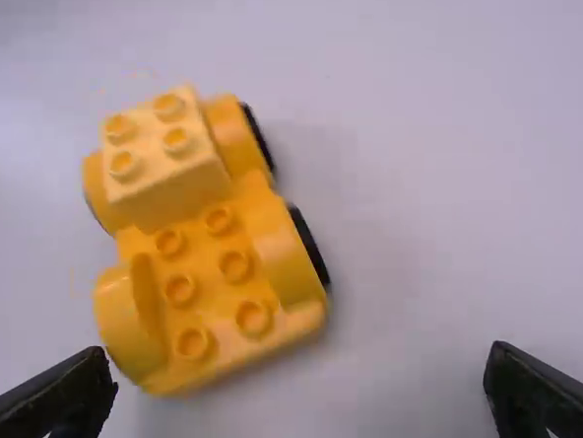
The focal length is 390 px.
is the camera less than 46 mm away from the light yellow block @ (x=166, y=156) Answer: nope
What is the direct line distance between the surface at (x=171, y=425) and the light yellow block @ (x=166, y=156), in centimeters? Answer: ~7.7 cm
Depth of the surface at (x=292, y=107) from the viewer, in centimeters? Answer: It's 16.4 cm away.
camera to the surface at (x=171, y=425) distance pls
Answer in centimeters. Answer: I'd estimate 11.1 cm.
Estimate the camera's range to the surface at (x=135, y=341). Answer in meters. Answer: I'd say 0.095 m.
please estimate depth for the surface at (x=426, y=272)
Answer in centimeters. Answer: About 11.6 cm from the camera.
